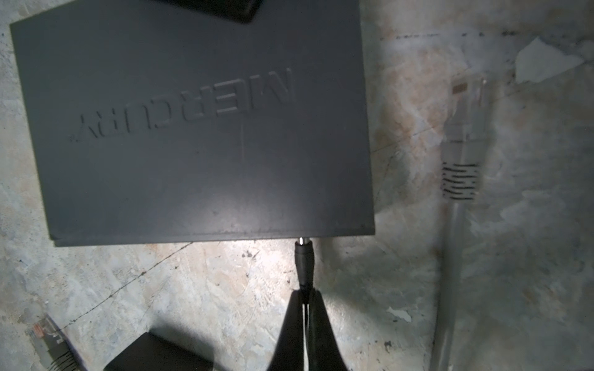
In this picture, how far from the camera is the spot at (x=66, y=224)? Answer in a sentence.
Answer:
That's 107 mm.
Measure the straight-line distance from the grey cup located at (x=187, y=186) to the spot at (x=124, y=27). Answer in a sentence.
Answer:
I can't spot any grey cup.
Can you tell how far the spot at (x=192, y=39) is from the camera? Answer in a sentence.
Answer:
It's roughly 85 mm from the lens.
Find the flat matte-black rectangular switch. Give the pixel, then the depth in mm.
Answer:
(x=192, y=134), 89 mm
